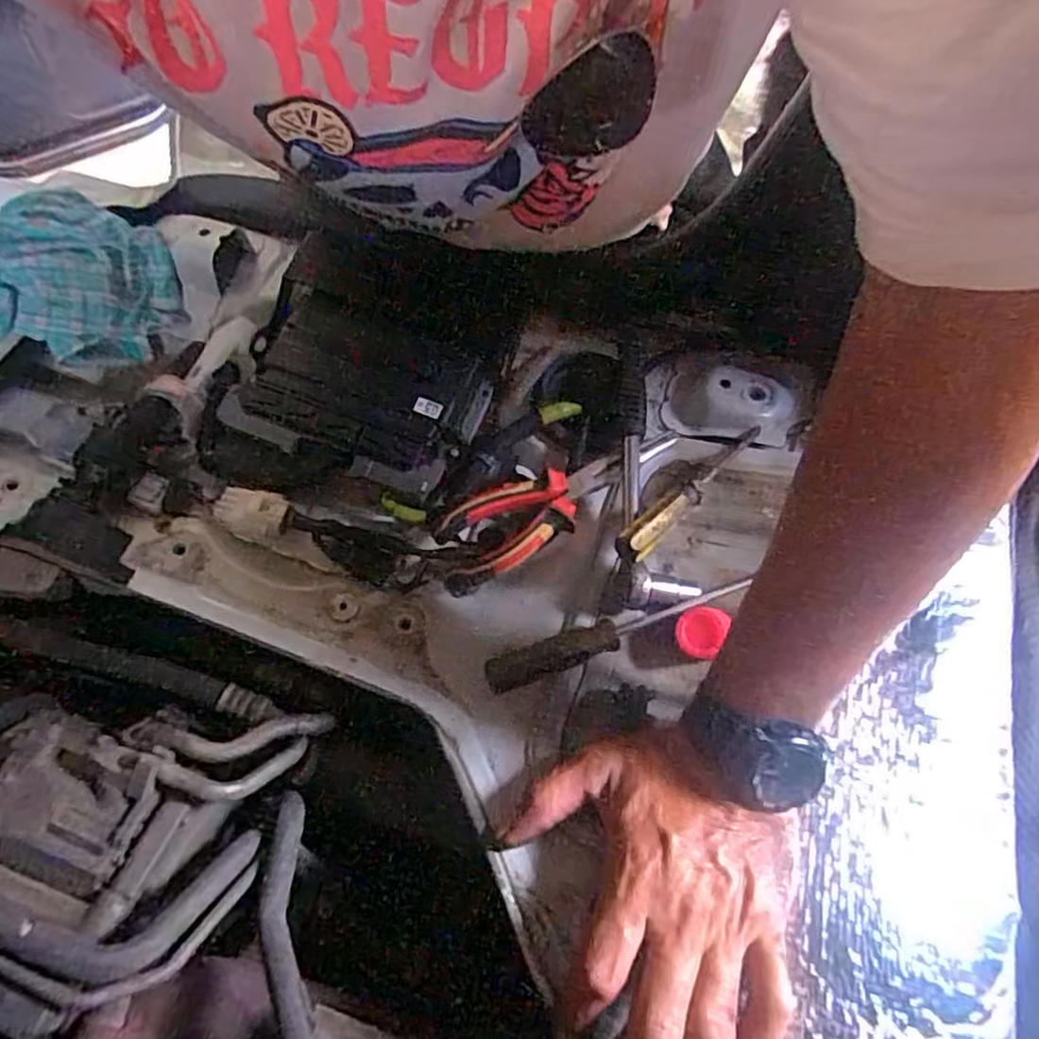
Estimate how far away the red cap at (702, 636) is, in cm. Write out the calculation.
Edge pixels: (674, 628), (730, 628)
Real size across the view ≈ 3.7 cm
Size in pixels = 730 - 674 = 56 px
Focal length ≈ 690 px
Distance from the camera = focal length · real size / size in pixels = 690 · 3.7 / 56 = 45.6 cm
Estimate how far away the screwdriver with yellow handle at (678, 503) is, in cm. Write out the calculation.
Edge pixels: (621, 560), (754, 427)
Real size across the view ≈ 13.6 cm
Size in pixels = √((754 - 621)² + (560 - 427)²) = 188 px
Distance from the camera = focal length · real size / size in pixels = 690 · 13.6 / 188 = 49.9 cm
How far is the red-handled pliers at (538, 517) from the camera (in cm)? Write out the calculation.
Edge pixels: (434, 561), (618, 472)
Real size across the view ≈ 15.2 cm
Size in pixels = √((618 - 434)² + (561 - 472)²) = 204 px
Distance from the camera = focal length · real size / size in pixels = 690 · 15.2 / 204 = 51.4 cm
